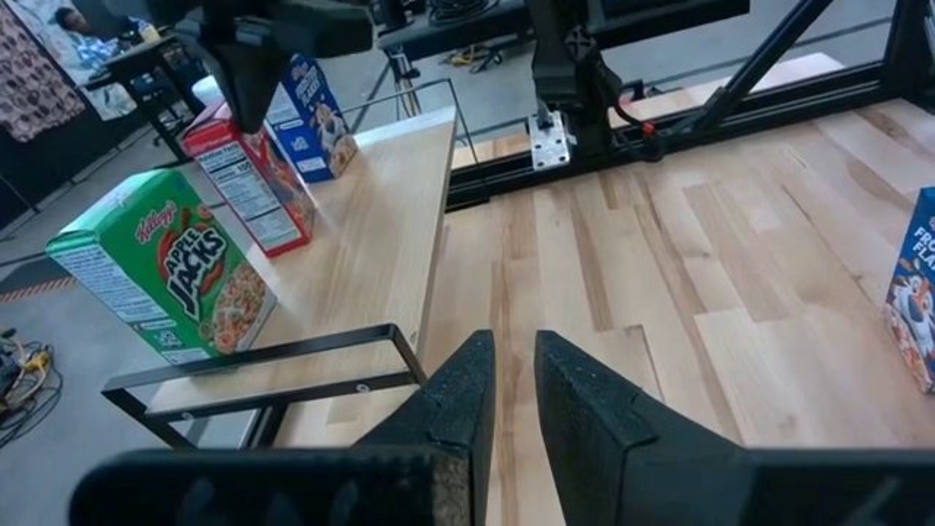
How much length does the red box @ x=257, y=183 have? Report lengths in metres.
Around 0.130 metres.

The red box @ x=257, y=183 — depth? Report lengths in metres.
Around 0.383 metres.

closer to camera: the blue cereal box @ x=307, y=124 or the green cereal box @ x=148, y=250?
The green cereal box.

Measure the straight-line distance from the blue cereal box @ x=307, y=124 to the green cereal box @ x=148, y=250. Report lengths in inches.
Around 9.7 inches.

